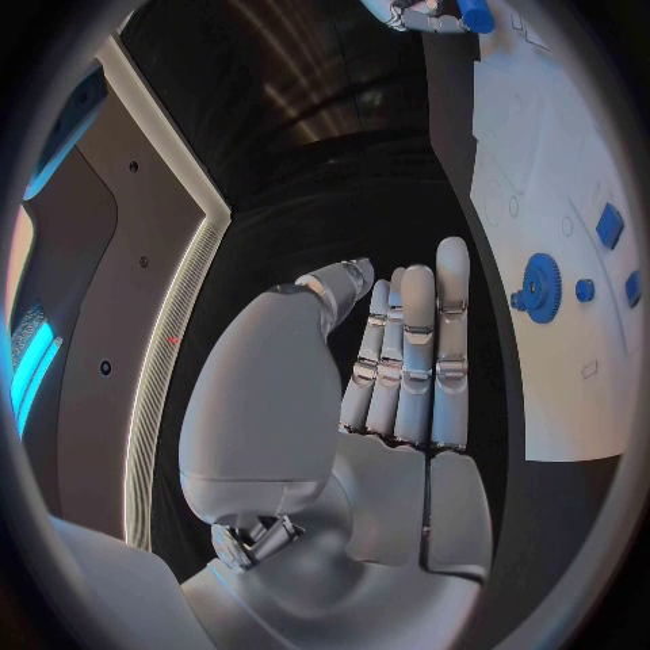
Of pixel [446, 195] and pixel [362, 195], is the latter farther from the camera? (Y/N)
Y
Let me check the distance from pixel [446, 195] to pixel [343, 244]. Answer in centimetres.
Looks like 58.6 centimetres.
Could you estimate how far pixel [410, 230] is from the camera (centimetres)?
Around 76.8 centimetres.
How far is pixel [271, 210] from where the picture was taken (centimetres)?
Estimated at 128.7 centimetres.
